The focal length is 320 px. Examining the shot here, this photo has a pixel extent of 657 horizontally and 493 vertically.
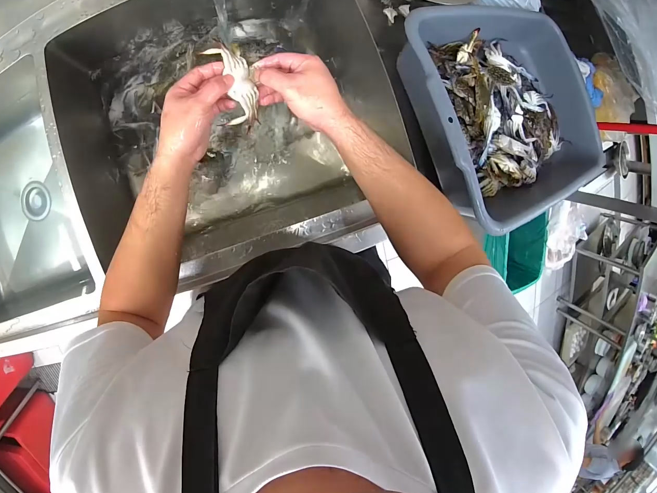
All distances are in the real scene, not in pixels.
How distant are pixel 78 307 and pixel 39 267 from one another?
1.340ft

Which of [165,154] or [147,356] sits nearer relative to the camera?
[147,356]

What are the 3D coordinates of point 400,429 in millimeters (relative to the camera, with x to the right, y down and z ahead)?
(48, 110, 168)

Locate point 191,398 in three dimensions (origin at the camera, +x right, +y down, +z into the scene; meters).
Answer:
(-0.089, 0.107, 0.188)

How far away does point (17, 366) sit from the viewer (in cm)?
98.1

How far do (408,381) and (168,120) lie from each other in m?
0.360

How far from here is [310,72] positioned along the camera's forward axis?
0.334 m

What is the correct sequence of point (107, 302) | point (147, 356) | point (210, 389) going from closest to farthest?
point (210, 389) < point (147, 356) < point (107, 302)

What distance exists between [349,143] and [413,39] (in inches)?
8.32

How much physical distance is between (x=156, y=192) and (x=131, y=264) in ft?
0.305

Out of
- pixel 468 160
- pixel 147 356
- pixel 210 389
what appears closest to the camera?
pixel 210 389

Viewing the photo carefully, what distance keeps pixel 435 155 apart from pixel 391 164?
0.221 metres

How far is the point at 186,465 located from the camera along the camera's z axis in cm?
14.6

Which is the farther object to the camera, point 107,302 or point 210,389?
point 107,302

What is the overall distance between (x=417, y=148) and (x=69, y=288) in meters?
0.921

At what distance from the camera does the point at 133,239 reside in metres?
0.328

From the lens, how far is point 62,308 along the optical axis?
0.451 m

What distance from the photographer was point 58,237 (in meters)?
0.648

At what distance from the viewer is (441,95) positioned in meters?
0.403

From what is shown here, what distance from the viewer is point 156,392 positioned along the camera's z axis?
0.622 feet

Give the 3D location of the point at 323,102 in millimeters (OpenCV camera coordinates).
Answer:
(-2, -163, 341)

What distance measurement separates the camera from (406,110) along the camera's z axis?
541 mm

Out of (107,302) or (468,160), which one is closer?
(107,302)
